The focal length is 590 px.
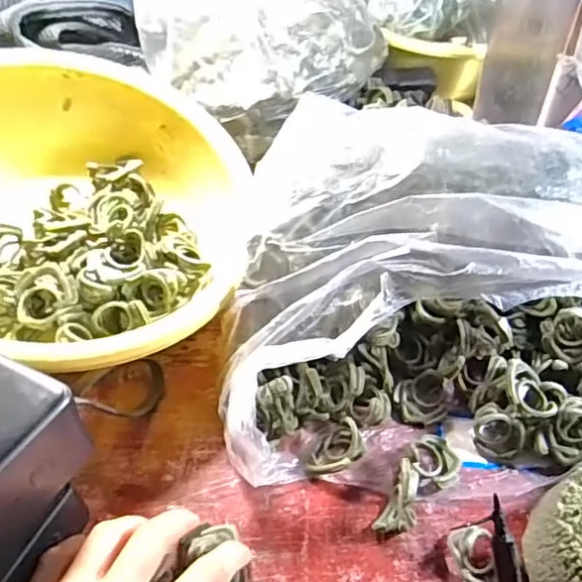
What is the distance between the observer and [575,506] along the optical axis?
0.281 meters

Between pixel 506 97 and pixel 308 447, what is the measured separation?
1.278ft

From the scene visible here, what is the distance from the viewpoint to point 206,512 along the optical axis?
0.323 meters

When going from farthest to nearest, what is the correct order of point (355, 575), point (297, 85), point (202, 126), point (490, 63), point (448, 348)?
point (490, 63) > point (297, 85) > point (202, 126) > point (448, 348) > point (355, 575)

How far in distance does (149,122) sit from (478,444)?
0.320m

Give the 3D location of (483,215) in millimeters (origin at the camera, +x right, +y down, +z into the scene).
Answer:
(112, -43, 337)

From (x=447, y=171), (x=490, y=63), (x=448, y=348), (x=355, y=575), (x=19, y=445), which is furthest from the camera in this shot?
(x=490, y=63)

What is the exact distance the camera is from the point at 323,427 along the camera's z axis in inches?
14.28

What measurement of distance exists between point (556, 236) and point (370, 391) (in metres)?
0.144

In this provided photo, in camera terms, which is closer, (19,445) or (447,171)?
(19,445)

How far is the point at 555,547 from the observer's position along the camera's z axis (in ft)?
0.897

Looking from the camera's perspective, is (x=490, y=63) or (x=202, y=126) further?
(x=490, y=63)

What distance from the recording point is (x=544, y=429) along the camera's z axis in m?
0.333

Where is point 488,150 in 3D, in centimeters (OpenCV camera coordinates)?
(11.7, -8.2, 34.7)

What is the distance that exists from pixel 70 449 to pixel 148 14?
0.356 meters

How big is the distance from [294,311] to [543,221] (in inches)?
5.94

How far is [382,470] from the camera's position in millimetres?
339

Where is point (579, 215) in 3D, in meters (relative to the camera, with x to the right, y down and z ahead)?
(0.168, -0.043, 0.332)

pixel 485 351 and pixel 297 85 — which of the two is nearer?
pixel 485 351

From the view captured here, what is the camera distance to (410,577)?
0.975 feet

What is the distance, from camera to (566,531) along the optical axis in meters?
0.272

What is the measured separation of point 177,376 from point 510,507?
0.730ft

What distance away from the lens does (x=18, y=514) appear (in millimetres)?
256
